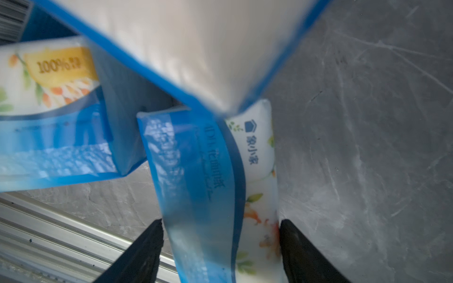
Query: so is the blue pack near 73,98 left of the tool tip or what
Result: yes
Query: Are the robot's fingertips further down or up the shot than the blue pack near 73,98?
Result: In the shot, the robot's fingertips appear further down.
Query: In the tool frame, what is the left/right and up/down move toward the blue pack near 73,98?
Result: You'd move 6.8 centimetres to the left and 7.1 centimetres up.
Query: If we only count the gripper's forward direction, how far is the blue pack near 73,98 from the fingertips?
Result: Estimated 0.9 centimetres.
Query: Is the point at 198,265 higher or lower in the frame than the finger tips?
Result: In the frame, the point at 198,265 appears lower than the finger tips.
